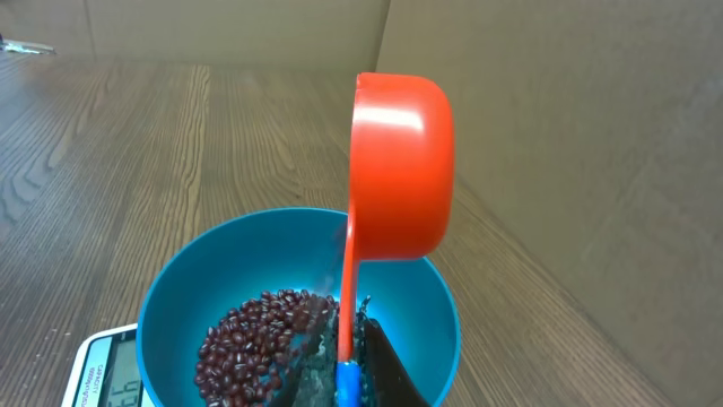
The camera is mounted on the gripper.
[INFO] pixel (702, 182) z-depth (m): 0.276
[INFO] pixel (327, 277) camera depth (m): 0.281
[INFO] greater camera distance (pixel (531, 132), pixel (476, 202)): pixel (476, 202)
[INFO] estimated depth of pixel (558, 363) (m): 0.316
